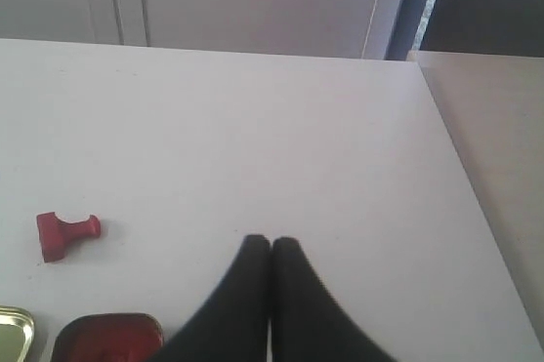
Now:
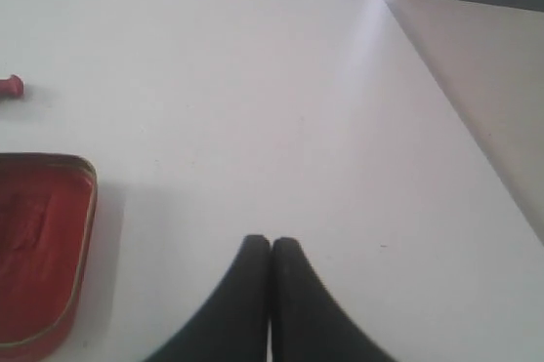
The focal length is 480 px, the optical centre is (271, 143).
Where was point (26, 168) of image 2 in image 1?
[109, 326]
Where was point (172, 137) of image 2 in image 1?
[224, 269]
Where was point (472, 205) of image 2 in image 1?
[493, 334]
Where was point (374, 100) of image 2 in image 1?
[405, 206]
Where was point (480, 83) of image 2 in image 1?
[511, 171]
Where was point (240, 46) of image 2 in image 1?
[281, 148]
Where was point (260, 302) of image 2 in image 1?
on the gripper
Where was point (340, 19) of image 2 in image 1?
[374, 100]
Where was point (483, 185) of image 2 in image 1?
[505, 309]
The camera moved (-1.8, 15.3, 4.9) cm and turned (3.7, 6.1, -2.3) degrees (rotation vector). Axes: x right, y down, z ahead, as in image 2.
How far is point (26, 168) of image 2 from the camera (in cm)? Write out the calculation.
Same point in image 1: (109, 326)
Lens distortion: small
Corrected for the turn = (109, 326) rotated by (-3.7, -6.1, 2.3) degrees = (36, 363)
Shift in y = 363 − 168 = 195 px
Pixels from centre = 363 − 143 = 220 px
Depth = (focal length × move down − pixels from centre × move ahead) / shift = (480 × 15.3 − 220 × 4.9) / 195 = (7344 − 1078) / 195 = 6266 / 195 = 32.1 cm
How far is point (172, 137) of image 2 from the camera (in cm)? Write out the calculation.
Same point in image 1: (224, 269)
Lens distortion: small
Corrected for the turn = (224, 269) rotated by (-3.7, -6.1, 2.3) degrees = (164, 302)
Shift in y = 302 − 137 = 165 px
Pixels from centre = 302 − 143 = 159 px
Depth = (focal length × move down − pixels from centre × move ahead) / shift = (480 × 15.3 − 159 × 4.9) / 165 = (7344 − 779.1) / 165 = 6564.9 / 165 = 39.8 cm
